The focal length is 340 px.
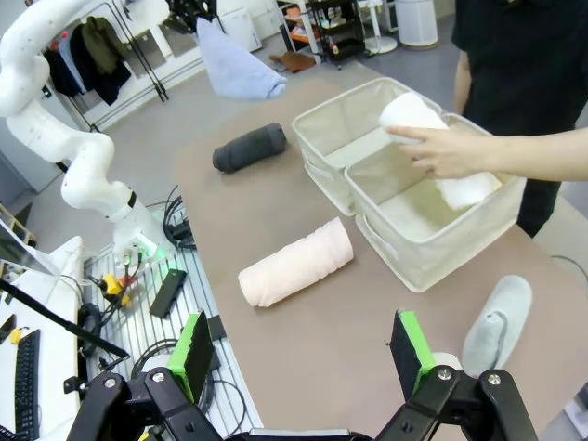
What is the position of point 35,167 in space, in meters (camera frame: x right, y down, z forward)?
(-3.414, -0.719, 3.514)

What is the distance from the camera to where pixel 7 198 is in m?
3.651

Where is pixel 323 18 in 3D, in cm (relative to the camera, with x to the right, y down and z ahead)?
(27.0, -184.9, 270.2)

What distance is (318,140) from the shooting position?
2.649 feet

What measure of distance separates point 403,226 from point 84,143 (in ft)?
2.652

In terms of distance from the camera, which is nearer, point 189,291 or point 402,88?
point 402,88

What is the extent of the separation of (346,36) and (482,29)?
109.46 inches

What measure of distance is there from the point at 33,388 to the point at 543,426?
1.257 metres

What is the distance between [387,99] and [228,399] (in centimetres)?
81.4

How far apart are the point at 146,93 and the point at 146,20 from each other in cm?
96.6

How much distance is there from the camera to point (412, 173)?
0.677 metres

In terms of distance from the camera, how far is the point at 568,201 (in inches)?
57.24

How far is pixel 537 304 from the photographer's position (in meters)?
0.464

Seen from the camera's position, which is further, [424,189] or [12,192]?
[12,192]

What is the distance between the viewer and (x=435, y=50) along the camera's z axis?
111.39 inches

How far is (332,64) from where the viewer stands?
3049 mm

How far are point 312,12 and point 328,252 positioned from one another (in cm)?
293.1

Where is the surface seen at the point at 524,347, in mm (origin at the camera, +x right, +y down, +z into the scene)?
(375, 205, 432)

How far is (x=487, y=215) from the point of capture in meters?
0.491

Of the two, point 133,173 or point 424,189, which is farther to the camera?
point 133,173

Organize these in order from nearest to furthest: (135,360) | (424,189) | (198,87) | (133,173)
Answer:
(424,189) < (135,360) < (133,173) < (198,87)

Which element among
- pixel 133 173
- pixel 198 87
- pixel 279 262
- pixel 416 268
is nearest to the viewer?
pixel 416 268

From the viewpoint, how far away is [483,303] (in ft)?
1.657
